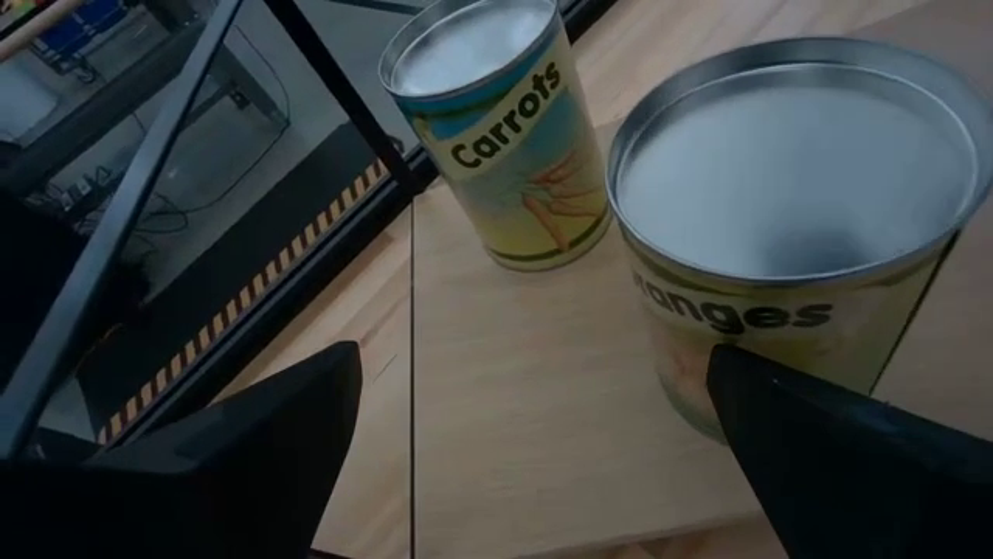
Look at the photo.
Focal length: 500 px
Ignoring left-right and up-down, how far ahead of the fingers along the tool axis is the can near (477, 67), in cm? A rough figure will do. Use a full sentence. -> Depth-wise, along the approach, the can near (477, 67) lies in front of the fingers by 9 cm.
Would the tool's pointing direction hit within 3 cm of the can near (477, 67)? -> No.
